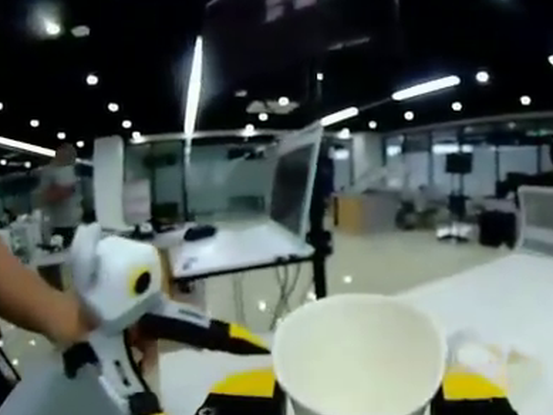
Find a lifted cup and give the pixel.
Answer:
(357, 383)

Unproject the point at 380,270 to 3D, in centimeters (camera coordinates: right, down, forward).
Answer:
(115.8, 71.3, 319.7)

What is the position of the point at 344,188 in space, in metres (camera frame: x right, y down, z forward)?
(1.274, -0.368, 5.573)

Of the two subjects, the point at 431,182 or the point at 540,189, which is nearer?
the point at 540,189

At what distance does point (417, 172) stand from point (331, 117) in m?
1.938

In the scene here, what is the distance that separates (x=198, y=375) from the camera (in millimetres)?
415

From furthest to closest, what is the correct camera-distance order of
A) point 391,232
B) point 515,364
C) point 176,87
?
1. point 391,232
2. point 176,87
3. point 515,364

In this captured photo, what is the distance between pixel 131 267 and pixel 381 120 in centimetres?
582.8

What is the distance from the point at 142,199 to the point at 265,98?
11.003 ft

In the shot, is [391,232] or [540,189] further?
[391,232]

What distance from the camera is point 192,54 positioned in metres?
3.645

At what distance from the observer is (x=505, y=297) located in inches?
21.18

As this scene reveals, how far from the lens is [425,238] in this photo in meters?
4.498

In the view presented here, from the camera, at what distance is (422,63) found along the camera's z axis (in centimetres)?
366.6

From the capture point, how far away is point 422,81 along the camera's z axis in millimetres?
4142

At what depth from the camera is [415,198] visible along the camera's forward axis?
502.3cm

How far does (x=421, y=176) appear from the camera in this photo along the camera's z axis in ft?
16.489
